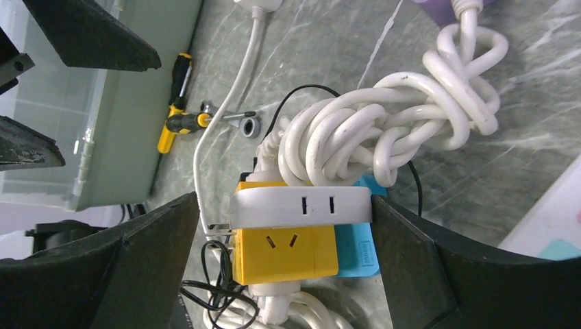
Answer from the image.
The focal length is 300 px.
Estimate the actual length of the white plug adapter near [273, 205]. Measure in inches. Digits only.
2.4

Grasp planning: width of the white plug adapter near [273, 205]? Measure in inches. Digits only.
0.6

How far is the white plug adapter near [273, 205] from where the picture was taken? Measure in inches. Digits only.
4.8

